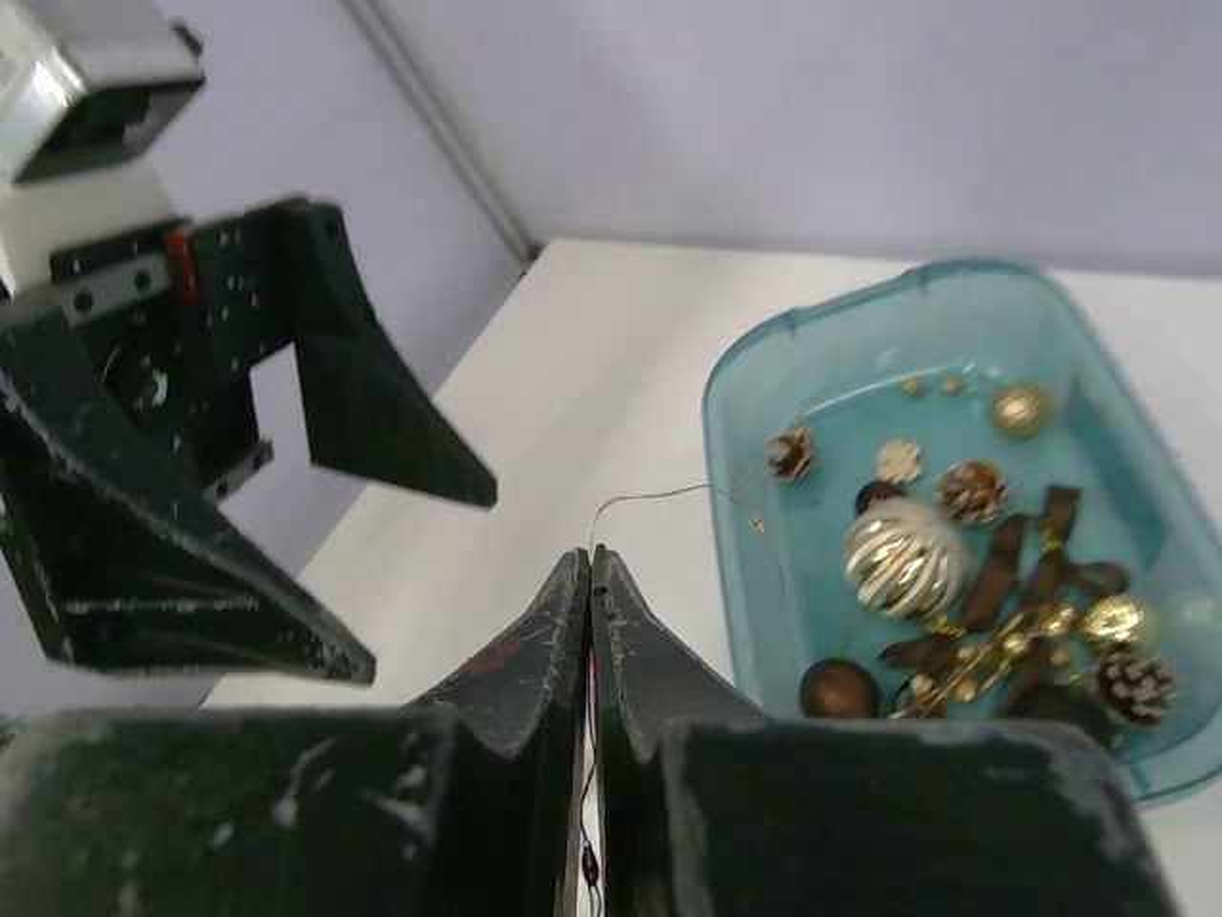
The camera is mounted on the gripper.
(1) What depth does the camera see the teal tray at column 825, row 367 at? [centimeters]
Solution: 59.1 centimeters
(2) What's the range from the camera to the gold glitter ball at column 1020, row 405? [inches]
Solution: 19.9 inches
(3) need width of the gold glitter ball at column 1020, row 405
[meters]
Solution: 0.038 meters
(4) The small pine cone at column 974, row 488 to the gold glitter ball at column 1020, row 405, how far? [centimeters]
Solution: 7.5 centimeters
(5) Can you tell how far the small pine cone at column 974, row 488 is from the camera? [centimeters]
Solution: 48.0 centimeters
